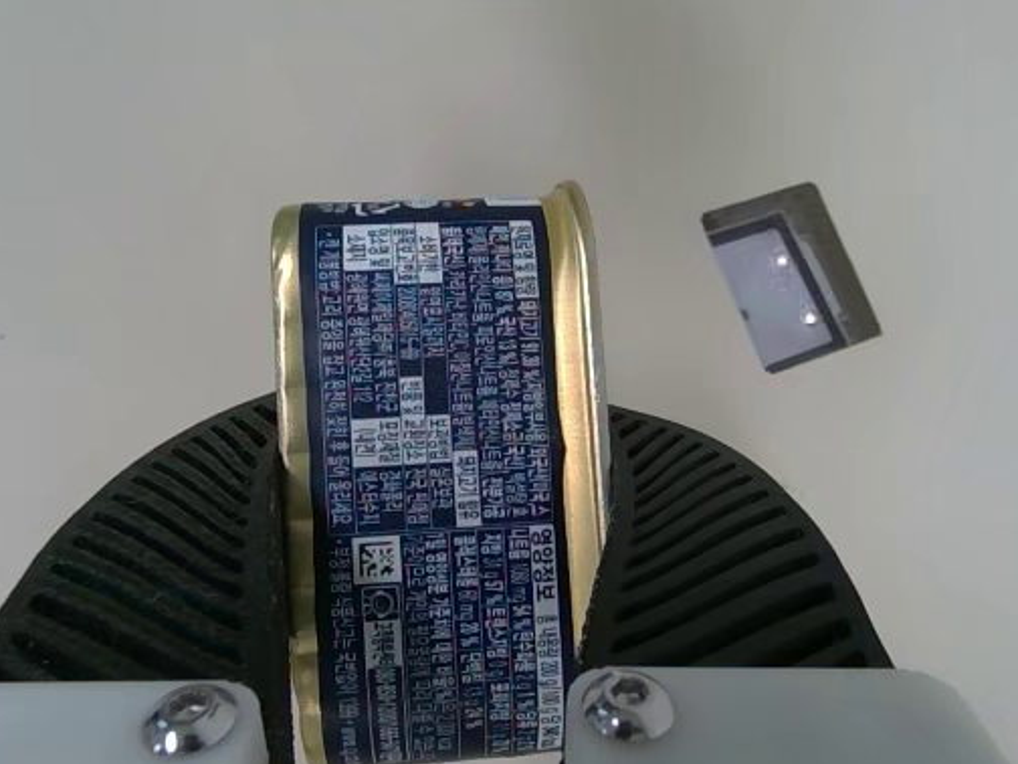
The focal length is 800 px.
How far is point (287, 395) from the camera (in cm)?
10.9
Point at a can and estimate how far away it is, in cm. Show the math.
Pixel: (443, 405)
Opposite edges: (429, 198), (461, 759)
Apparent span = sqrt((461 - 429)^2 + (759 - 198)^2) = 562 px
Physical span: about 8.0 cm
Distance from the camera = focal length * physical span / apparent span = 800 * 8.0 / 562 = 11.4 cm
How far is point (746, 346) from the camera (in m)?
0.274
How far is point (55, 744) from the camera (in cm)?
5.9
